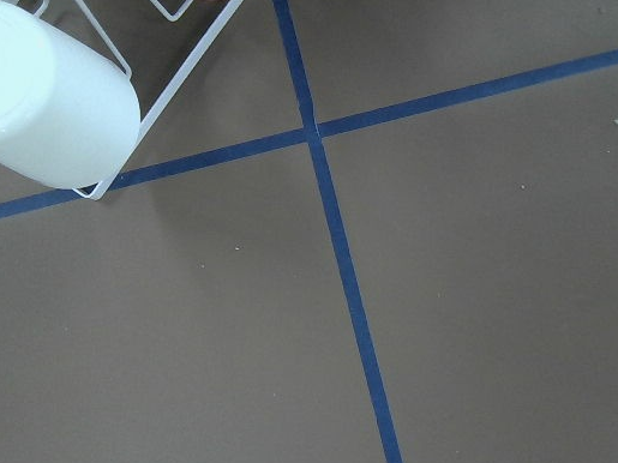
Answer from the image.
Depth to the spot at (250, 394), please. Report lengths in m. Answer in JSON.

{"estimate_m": 0.365}

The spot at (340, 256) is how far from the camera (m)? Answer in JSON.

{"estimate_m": 0.369}

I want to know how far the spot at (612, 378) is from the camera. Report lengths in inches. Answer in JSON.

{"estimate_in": 14.2}

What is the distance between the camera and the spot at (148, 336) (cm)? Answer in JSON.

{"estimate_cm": 36.8}

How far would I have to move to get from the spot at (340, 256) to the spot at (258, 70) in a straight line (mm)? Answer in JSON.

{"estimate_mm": 136}

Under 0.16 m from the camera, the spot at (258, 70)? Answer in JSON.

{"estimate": false}

